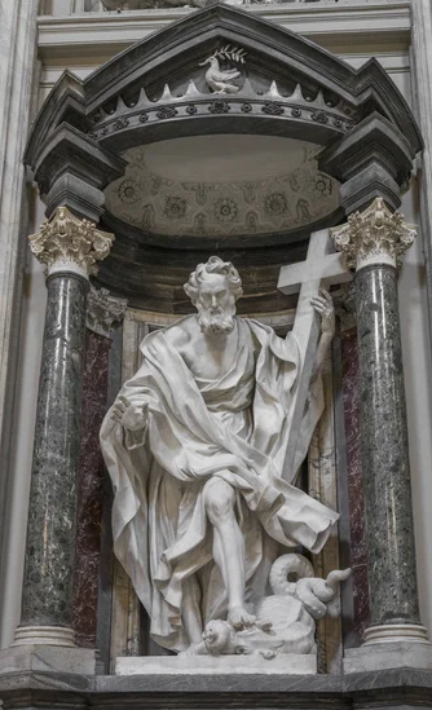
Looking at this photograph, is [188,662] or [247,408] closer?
[188,662]

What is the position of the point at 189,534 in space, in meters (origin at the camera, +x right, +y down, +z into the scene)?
(-0.15, 1.05, 6.35)

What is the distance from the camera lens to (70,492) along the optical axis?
6.14 m

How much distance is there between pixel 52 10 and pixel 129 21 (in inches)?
32.0

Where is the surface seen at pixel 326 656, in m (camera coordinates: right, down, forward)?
(0.66, 1.80, 6.49)

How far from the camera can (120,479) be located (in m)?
6.59

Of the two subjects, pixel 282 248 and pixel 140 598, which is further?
pixel 282 248

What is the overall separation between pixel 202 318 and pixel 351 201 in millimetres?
1183

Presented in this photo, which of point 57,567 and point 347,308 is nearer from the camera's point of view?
point 57,567

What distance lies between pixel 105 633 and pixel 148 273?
8.30 ft

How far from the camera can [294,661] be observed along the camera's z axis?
5.78 m

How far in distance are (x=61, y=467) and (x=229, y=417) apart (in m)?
1.20

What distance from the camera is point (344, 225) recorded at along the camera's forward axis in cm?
673

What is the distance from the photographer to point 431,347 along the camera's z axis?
22.5ft

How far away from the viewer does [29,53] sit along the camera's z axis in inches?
305

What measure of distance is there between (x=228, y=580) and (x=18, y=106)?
3.60 metres

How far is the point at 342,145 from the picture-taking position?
682 centimetres

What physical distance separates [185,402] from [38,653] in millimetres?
1762

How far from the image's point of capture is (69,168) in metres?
6.85

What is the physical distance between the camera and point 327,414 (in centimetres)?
710

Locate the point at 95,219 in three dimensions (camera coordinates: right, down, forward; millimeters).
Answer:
(-763, -857, 6867)
